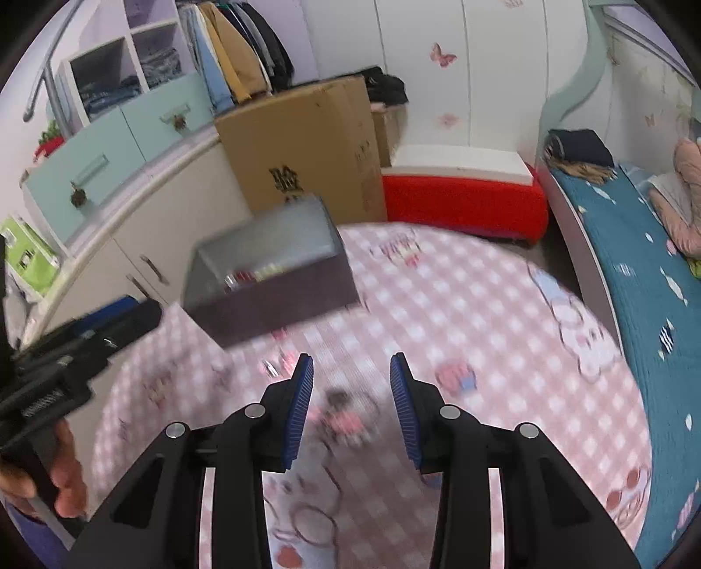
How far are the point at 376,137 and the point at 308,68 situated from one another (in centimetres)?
57.7

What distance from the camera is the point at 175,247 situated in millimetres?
713

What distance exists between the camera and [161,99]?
1.833ft

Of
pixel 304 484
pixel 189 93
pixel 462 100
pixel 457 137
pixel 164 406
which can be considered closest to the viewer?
pixel 304 484

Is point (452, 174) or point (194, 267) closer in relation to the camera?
point (194, 267)

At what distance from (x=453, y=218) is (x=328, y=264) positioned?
113.0 centimetres

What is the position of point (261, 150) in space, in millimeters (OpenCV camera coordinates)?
(-291, -464, 756)

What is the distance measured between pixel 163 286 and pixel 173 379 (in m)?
0.610

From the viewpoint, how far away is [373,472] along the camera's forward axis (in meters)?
0.154

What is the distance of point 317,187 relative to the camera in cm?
83.2

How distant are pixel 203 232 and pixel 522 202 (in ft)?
4.203

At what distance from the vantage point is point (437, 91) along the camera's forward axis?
1003 mm

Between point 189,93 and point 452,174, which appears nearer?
point 189,93

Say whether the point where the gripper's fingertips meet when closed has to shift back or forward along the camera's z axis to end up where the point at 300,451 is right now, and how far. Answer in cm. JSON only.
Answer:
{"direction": "forward", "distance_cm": 4.2}

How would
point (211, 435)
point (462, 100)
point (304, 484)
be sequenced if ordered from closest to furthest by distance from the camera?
point (211, 435), point (304, 484), point (462, 100)

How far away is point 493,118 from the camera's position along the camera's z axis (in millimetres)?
1007

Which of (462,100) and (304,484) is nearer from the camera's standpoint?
(304,484)

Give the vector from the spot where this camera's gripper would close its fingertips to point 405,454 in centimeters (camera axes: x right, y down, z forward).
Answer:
(3.5, 7.2, 2.9)

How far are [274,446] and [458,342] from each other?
174mm

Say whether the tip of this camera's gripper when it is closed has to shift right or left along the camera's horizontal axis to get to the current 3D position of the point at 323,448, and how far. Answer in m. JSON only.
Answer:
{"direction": "left", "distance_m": 0.021}

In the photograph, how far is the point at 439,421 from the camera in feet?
0.240

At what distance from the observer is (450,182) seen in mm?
1034

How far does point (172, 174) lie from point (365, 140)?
0.646 meters

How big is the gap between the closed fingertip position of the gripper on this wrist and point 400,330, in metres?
0.101

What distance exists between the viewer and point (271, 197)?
0.918m

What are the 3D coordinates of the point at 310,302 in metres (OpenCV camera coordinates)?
(-0.035, 0.007, 0.228)

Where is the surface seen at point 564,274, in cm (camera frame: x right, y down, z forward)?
(103.1, -9.1, 101.3)
